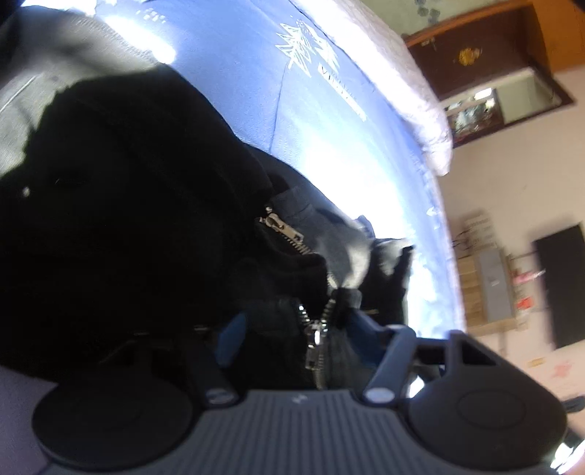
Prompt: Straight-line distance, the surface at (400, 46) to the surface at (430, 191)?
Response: About 79.2cm

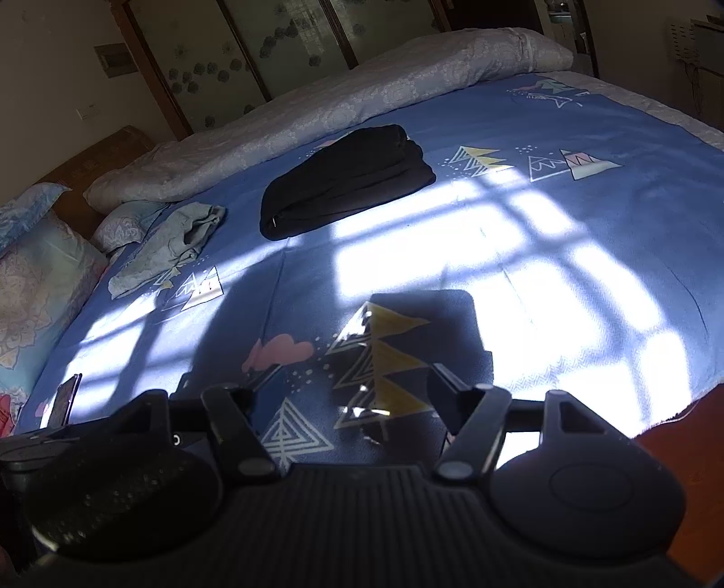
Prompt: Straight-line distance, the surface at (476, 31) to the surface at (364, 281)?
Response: About 103.4cm

